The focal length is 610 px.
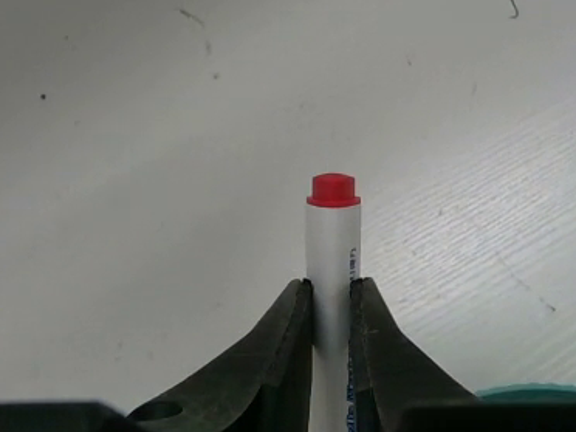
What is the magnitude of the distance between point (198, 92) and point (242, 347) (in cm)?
29.6

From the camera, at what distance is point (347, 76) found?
354 mm

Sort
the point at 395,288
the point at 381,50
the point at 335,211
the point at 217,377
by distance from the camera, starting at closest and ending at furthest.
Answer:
the point at 217,377 < the point at 335,211 < the point at 395,288 < the point at 381,50

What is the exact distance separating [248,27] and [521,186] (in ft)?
0.633

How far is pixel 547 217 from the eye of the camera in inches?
11.70

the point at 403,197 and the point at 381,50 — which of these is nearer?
the point at 403,197

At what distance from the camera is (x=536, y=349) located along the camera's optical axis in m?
0.280

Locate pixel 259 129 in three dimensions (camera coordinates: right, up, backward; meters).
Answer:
(-0.016, 0.050, -0.359)

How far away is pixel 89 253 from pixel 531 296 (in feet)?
0.802

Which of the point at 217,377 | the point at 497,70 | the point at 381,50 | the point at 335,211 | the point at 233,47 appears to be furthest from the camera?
the point at 233,47

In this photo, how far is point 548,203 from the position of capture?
299 millimetres

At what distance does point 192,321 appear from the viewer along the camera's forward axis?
33.3 cm

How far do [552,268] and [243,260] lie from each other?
16.0 centimetres

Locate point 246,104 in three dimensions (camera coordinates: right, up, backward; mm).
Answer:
(-23, 66, -366)

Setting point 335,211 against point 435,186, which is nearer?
point 335,211

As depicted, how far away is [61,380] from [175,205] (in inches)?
4.41

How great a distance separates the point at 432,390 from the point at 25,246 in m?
0.344

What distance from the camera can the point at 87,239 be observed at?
1.204 ft

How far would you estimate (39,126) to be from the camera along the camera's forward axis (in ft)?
1.321

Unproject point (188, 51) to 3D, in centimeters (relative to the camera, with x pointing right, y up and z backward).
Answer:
(-6.1, 10.2, -39.0)

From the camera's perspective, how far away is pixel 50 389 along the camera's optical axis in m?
0.344

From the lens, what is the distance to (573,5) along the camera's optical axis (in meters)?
0.329

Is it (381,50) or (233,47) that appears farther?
(233,47)
